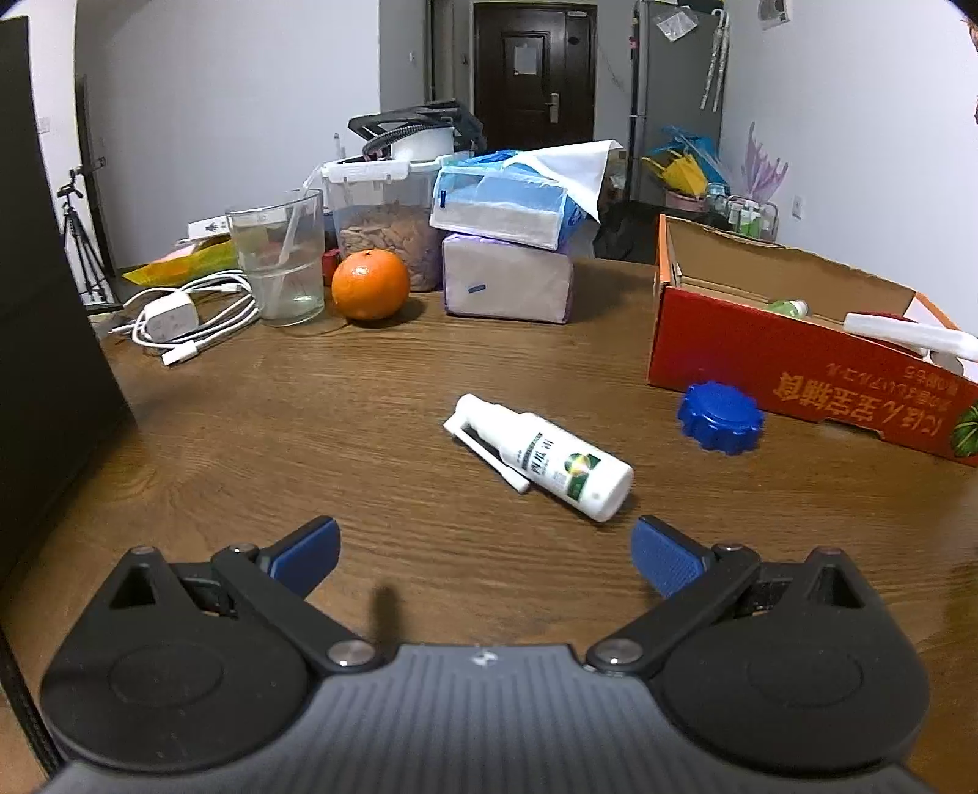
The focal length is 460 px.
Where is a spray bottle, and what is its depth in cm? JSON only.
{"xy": [543, 455], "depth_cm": 20.5}
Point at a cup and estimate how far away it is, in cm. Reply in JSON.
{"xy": [279, 257], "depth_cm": 34.1}
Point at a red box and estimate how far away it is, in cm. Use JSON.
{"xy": [794, 379], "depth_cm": 24.7}
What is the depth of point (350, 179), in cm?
35.3
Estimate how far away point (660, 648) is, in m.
0.060
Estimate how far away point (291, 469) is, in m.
0.231
